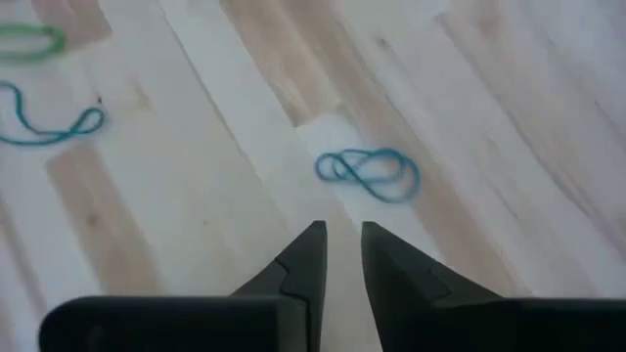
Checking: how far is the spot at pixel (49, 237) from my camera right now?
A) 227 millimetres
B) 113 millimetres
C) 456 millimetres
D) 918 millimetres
A
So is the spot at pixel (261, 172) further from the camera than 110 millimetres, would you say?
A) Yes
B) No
A
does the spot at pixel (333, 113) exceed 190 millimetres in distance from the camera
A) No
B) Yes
B
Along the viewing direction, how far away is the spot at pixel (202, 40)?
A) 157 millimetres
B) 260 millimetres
B
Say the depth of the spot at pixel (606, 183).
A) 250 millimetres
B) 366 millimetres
A
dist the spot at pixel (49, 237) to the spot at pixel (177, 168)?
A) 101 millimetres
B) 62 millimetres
A
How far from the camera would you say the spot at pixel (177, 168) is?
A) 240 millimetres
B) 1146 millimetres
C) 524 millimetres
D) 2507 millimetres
A
